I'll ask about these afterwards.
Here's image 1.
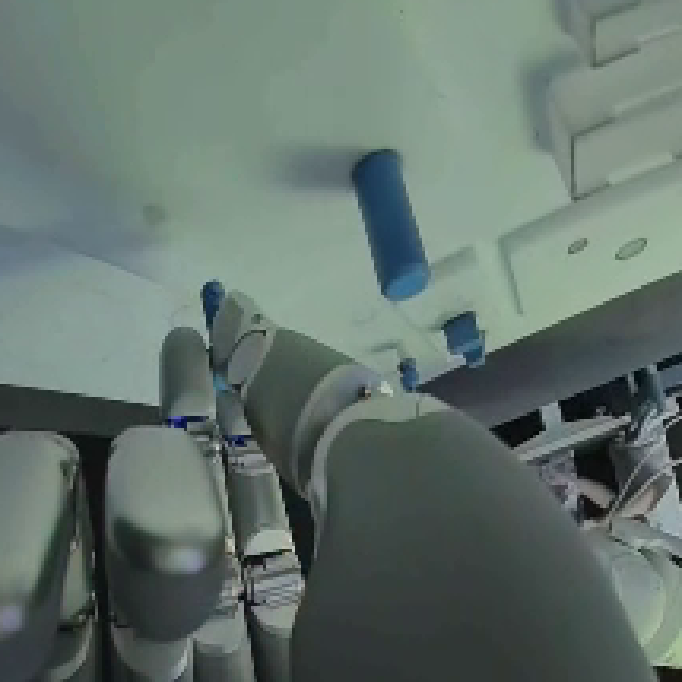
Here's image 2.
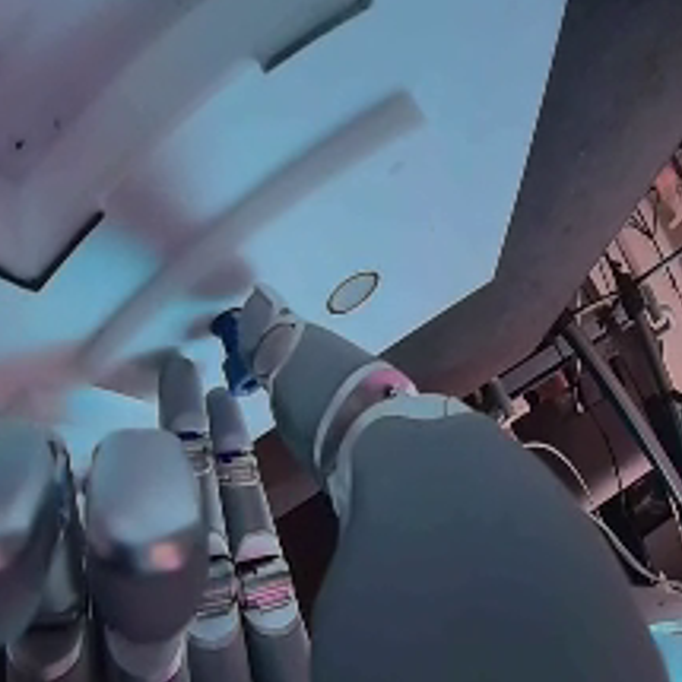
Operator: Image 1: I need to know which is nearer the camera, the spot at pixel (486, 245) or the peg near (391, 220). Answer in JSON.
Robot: {"result": "peg near (391, 220)"}
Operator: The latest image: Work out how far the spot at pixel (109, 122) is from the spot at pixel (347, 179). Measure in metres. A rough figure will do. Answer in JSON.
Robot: {"result_m": 0.07}
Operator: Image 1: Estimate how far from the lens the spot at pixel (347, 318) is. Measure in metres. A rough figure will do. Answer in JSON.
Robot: {"result_m": 0.26}
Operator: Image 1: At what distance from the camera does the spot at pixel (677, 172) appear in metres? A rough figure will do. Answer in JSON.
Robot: {"result_m": 0.19}
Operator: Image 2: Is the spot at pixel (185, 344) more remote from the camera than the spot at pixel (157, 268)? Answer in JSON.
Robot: {"result": true}
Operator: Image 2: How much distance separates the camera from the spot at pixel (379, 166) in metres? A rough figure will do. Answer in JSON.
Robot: {"result_m": 0.12}
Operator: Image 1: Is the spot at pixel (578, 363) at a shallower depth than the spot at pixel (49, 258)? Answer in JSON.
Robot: {"result": false}
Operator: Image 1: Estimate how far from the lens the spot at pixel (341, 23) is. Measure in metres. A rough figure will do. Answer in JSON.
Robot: {"result_m": 0.11}
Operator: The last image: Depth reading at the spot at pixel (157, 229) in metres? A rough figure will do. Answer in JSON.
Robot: {"result_m": 0.10}
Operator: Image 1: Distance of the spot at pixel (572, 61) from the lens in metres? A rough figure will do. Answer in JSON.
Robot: {"result_m": 0.13}
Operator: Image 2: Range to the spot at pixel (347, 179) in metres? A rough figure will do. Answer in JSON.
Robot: {"result_m": 0.12}
